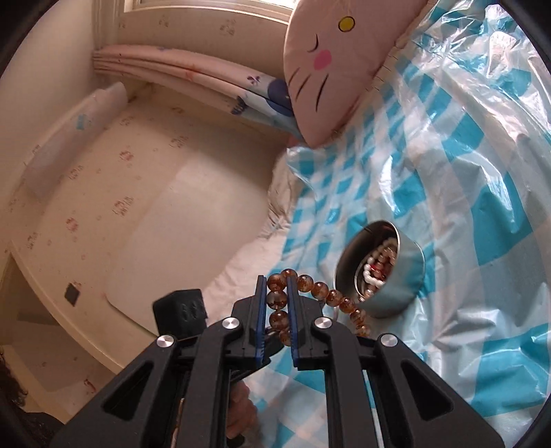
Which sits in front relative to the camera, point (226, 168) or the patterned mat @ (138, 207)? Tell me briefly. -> Of point (226, 168) and the patterned mat @ (138, 207), the shallower in depth is the patterned mat @ (138, 207).
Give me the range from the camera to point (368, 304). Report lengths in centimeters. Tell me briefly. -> The distance from the camera to point (368, 304) is 18.0 centimeters.
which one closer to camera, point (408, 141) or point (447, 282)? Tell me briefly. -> Looking at point (408, 141) and point (447, 282), the camera sits closer to point (447, 282).
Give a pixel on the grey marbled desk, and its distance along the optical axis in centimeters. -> I can't see the grey marbled desk here.
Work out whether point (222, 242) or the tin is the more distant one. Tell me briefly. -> For point (222, 242) versus the tin, the deeper object is point (222, 242).
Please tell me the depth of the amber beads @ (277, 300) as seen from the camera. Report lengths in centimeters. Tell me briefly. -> The z-distance from the camera to the amber beads @ (277, 300) is 12.5 centimeters.
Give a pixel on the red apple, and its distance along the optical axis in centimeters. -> I can't answer that: there isn't a red apple in the photo.
